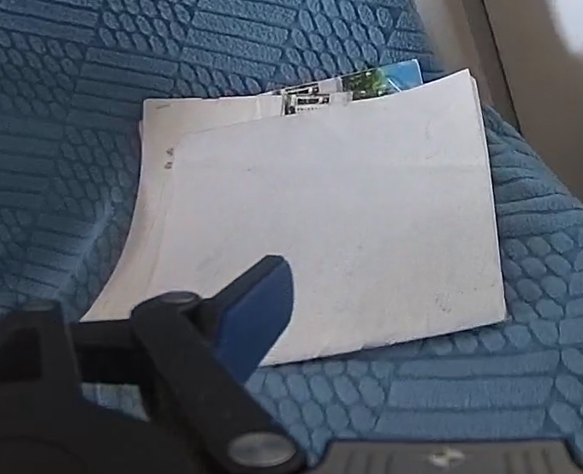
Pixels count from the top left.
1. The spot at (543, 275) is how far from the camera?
Around 0.246 metres.
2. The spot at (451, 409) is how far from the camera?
Around 0.221 metres.
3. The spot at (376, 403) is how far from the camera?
Around 0.240 metres.
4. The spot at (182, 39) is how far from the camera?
Around 0.374 metres.
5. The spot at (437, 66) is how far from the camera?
Around 0.377 metres.
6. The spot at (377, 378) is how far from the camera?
Around 0.248 metres.
